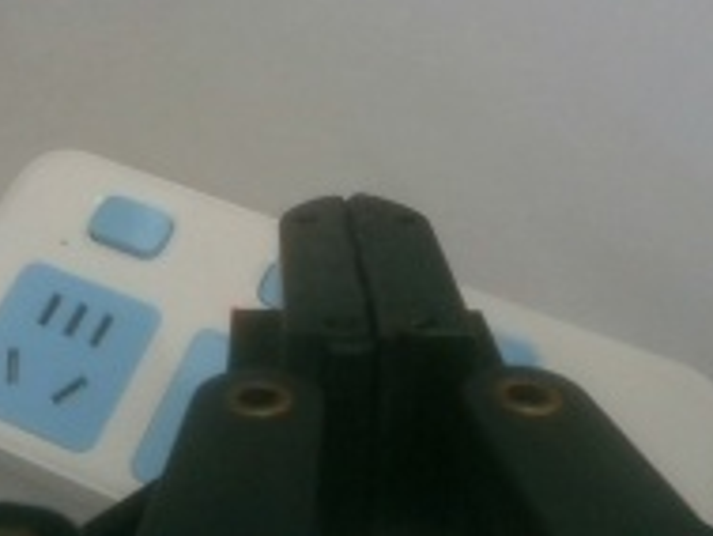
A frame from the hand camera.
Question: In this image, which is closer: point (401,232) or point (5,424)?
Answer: Point (401,232)

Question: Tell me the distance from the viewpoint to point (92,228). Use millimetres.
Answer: About 181 mm

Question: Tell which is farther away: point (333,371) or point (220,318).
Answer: Point (220,318)

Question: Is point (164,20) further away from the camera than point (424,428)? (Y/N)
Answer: Y

